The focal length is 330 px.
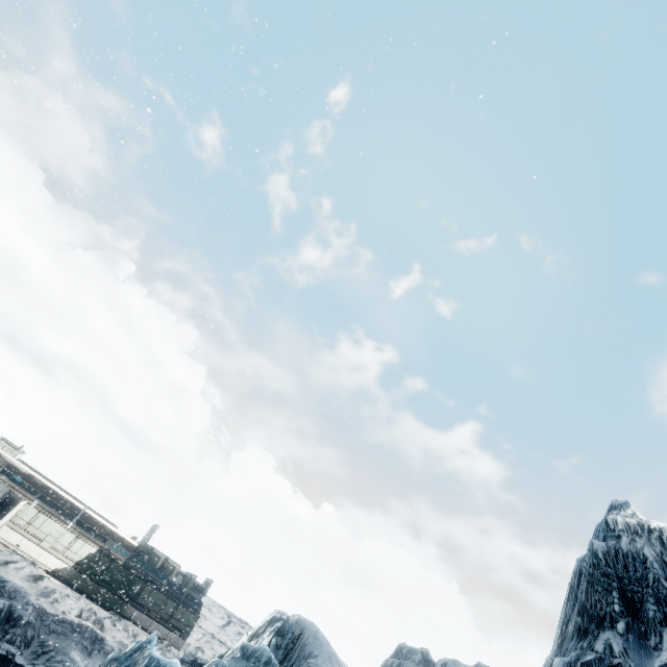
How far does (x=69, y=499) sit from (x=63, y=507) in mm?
1267

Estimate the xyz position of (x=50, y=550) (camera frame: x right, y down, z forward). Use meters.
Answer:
(-22.93, 17.61, 27.03)

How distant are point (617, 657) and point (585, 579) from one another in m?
3.97

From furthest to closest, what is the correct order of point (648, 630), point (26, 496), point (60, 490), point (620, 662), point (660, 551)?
point (60, 490)
point (26, 496)
point (660, 551)
point (648, 630)
point (620, 662)

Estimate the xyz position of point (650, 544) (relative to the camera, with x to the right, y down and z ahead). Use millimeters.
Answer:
(17054, 11341, 17922)

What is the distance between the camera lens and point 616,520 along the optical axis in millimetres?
19594

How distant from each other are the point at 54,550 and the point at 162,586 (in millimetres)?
9248

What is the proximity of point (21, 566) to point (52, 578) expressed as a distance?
4041 millimetres

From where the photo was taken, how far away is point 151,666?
27.0 ft

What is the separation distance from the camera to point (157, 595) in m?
29.8

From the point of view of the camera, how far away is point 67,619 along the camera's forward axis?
1611 cm

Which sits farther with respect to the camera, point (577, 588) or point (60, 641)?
point (577, 588)

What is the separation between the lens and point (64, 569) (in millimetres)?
27062

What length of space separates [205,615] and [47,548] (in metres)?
28.9

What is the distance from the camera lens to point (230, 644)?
4184 cm

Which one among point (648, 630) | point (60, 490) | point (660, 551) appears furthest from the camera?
point (60, 490)

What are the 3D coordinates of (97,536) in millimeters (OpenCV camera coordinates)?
(-24088, 20685, 34031)

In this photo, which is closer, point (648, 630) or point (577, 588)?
point (648, 630)

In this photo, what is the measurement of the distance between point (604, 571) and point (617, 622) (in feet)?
8.06

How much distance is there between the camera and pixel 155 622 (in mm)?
29000

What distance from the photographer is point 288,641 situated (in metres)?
7.42

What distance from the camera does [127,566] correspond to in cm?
2961

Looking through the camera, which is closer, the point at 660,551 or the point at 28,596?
the point at 28,596
